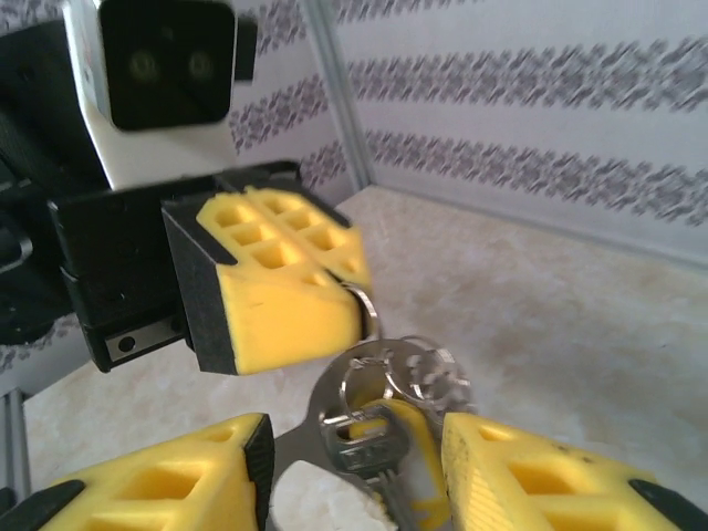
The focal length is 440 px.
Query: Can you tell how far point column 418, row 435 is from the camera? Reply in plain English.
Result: I'd estimate 10.8 cm.
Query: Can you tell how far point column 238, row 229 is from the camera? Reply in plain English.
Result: I'd estimate 13.2 cm.
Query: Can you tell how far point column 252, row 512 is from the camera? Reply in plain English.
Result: I'd estimate 7.9 cm.
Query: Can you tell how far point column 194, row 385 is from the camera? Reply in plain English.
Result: I'd estimate 57.0 cm.
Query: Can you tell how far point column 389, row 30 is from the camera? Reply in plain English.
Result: I'd estimate 69.6 cm.
